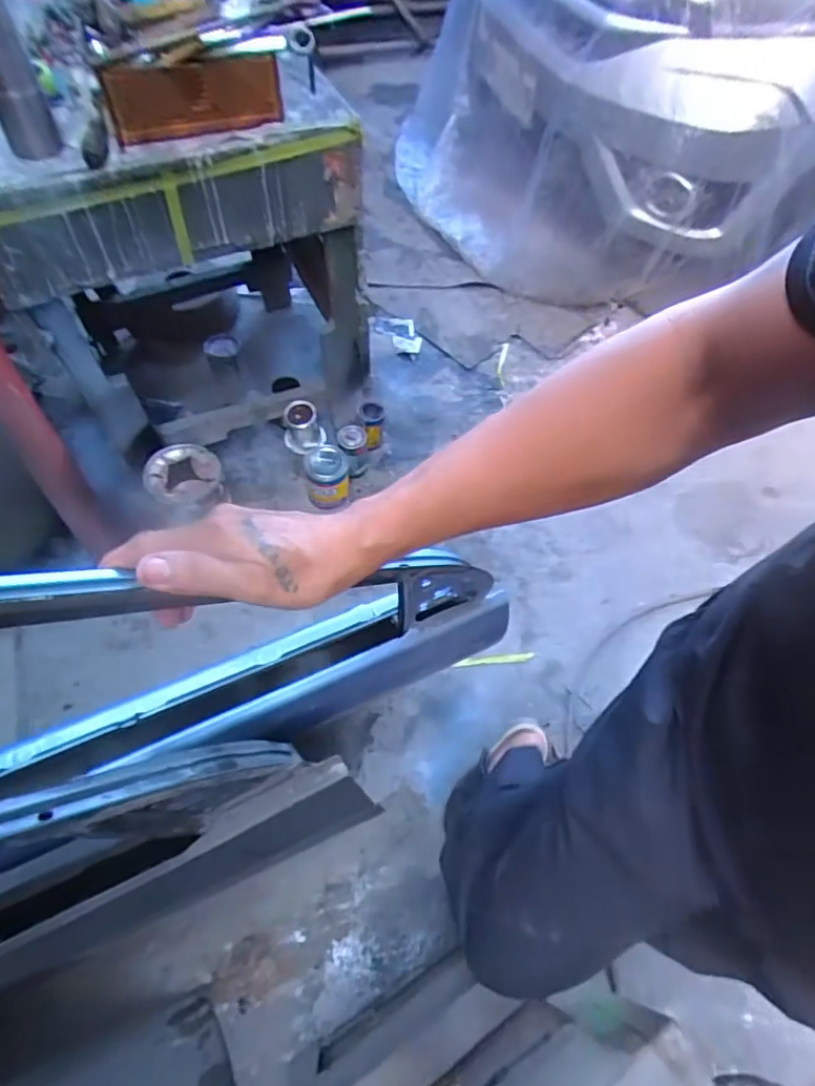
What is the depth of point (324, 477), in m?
1.440
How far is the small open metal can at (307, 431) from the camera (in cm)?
145.6
